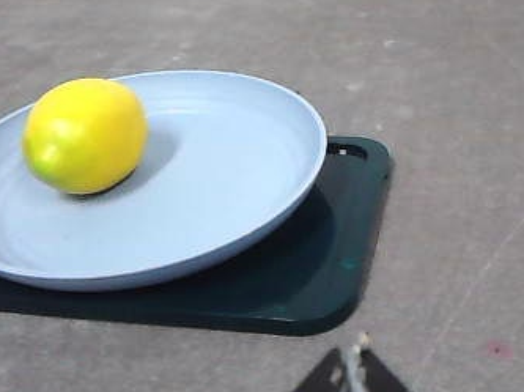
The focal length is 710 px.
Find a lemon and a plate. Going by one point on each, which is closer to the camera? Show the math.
Lemon: pixel (87, 128), depth ≈ 35.7 cm
Plate: pixel (236, 144), depth ≈ 41.7 cm
Compare the depths: 35.7 < 41.7
Closer: lemon
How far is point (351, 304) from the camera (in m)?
0.31
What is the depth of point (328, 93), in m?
0.50
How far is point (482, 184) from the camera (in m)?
0.39
